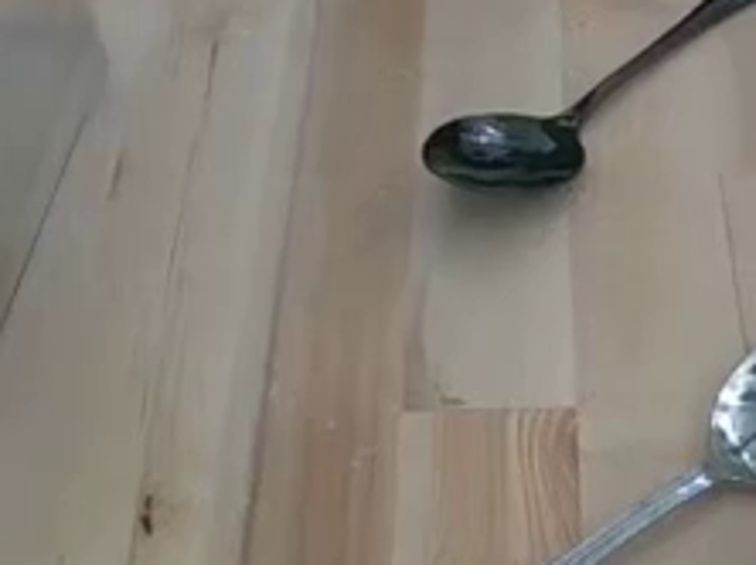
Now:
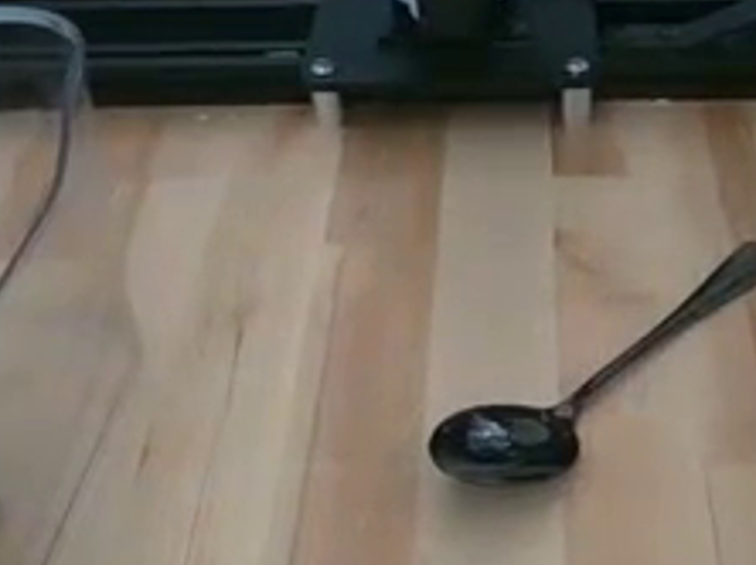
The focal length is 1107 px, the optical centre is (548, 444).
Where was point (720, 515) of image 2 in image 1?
[736, 226]
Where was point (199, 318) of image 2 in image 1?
[170, 28]
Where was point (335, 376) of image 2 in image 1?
[320, 87]
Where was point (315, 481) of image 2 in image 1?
[302, 196]
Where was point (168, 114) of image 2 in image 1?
out of view
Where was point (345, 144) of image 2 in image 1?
out of view
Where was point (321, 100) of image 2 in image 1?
out of view
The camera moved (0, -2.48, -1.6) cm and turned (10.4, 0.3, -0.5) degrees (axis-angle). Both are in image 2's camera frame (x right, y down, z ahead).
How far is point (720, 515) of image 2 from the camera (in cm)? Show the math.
Same point in image 1: (736, 226)
Lens distortion: small
Corrected for the turn = (736, 226) rotated by (-10.4, -0.3, 0.5) degrees = (728, 431)
Disparity in y = 431 - 515 = -84 px
Pixels from centre = 431 - 444 = -13 px
Depth = (focal length · move down - pixels from centre · move ahead) / disparity = (1107 · (-2.48) - (-13) · (-1.6)) / (-84) = (-2745.36 - 20.8) / (-84) = -2766.16 / (-84) = 32.9 cm
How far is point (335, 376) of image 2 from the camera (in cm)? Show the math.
Same point in image 1: (320, 87)
Lens distortion: small
Corrected for the turn = (320, 87) rotated by (-10.4, -0.3, 0.5) degrees = (325, 297)
Disparity in y = 297 - 376 = -79 px
Pixels from centre = 297 - 444 = -147 px
Depth = (focal length · move down - pixels from centre · move ahead) / disparity = (1107 · (-2.48) - (-147) · (-1.6)) / (-79) = (-2745.36 - 235.2) / (-79) = -2980.56 / (-79) = 37.7 cm
